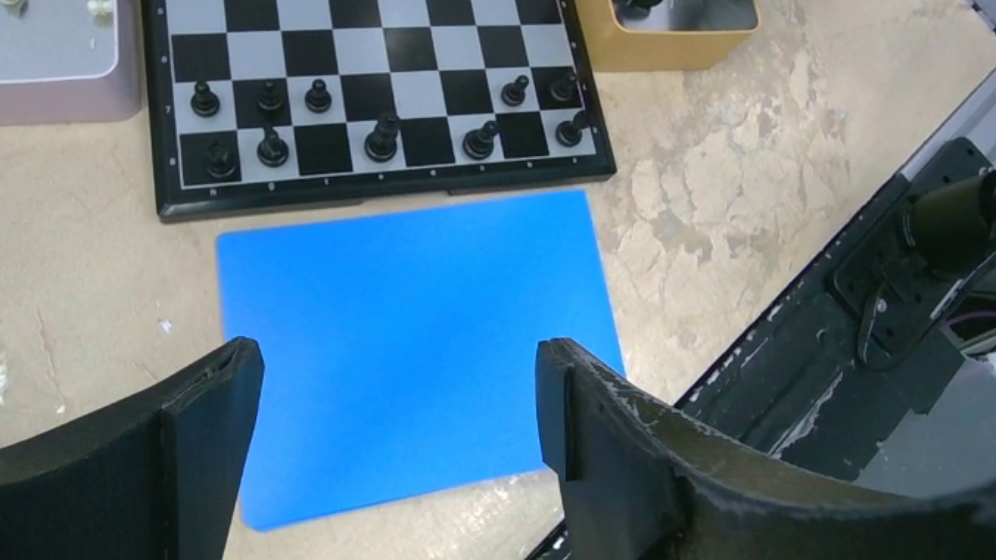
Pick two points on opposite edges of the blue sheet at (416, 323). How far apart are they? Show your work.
True span ~ 15.7 cm
Opposite edges: (403, 214), (438, 490)
Span in pixels = sqrt((438 - 403)**2 + (490 - 214)**2) = 278 px
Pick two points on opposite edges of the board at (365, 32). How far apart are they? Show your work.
True span ~ 27.7 cm
Opposite edges: (146, 53), (575, 13)
Span in pixels = sqrt((575 - 146)**2 + (53 - 13)**2) = 431 px
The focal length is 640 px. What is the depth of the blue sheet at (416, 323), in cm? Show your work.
Depth = focal length * true span / span in pixels = 640 * 15.7 / 278 = 36.1 cm
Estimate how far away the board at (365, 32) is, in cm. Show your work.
Depth = focal length * true span / span in pixels = 640 * 27.7 / 431 = 41.1 cm
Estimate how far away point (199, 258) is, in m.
0.354
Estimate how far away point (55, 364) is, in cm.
32.4
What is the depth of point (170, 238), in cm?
35.3
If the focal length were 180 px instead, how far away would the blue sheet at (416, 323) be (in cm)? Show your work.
Depth = focal length * true span / span in pixels = 180 * 15.7 / 278 = 10.2 cm
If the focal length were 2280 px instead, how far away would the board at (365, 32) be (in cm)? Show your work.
Depth = focal length * true span / span in pixels = 2280 * 27.7 / 431 = 146.5 cm
